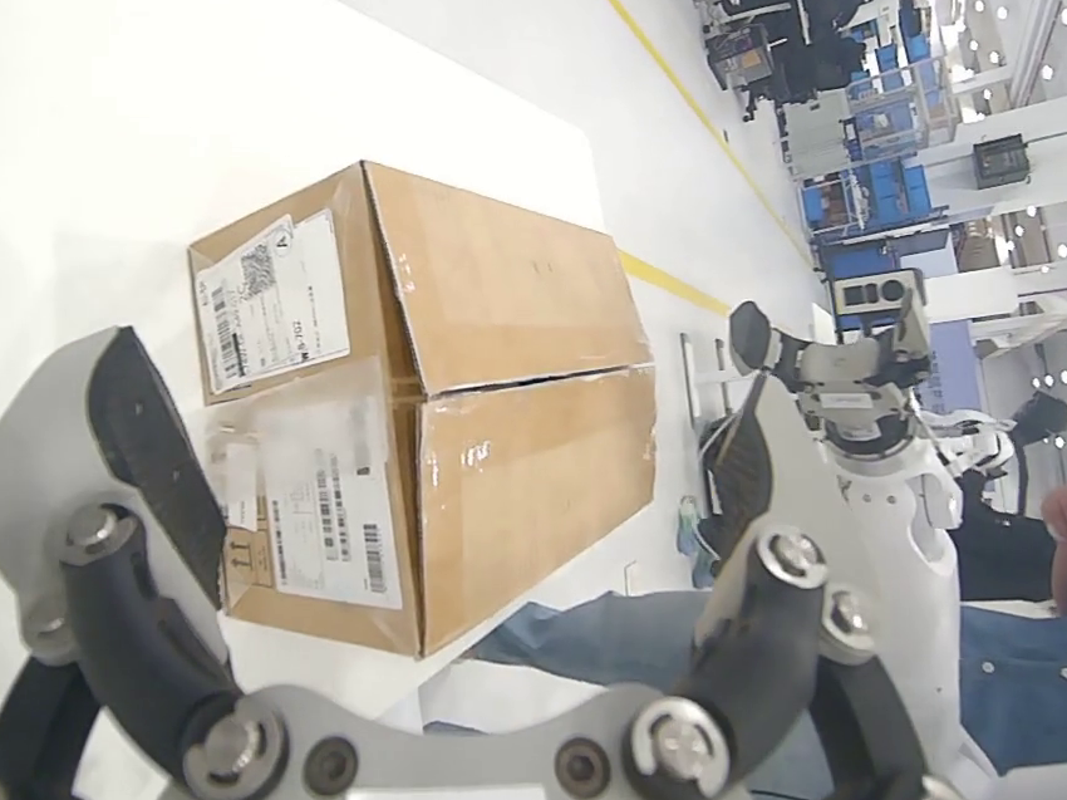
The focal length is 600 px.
End to end, the box spans about 0.326m.
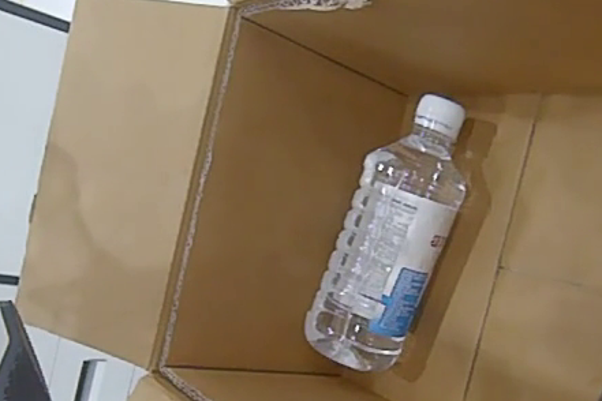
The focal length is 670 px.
End to end, the bottle spans about 0.184m.
